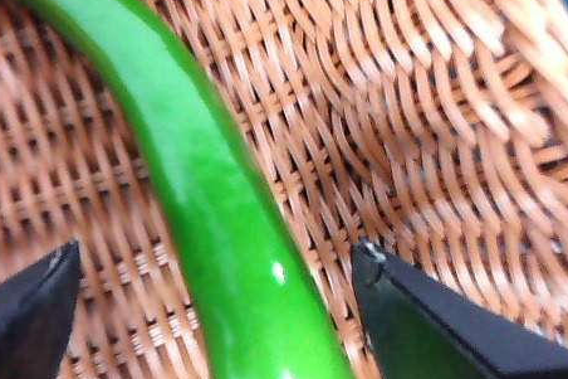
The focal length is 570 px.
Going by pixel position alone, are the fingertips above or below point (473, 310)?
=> In the image, the fingertips are above point (473, 310).
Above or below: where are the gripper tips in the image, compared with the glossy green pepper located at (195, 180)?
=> The gripper tips appear below the glossy green pepper located at (195, 180) in the image.
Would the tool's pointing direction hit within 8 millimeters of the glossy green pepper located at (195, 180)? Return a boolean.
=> false
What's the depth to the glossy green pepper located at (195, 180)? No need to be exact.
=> Maybe 126 millimeters.
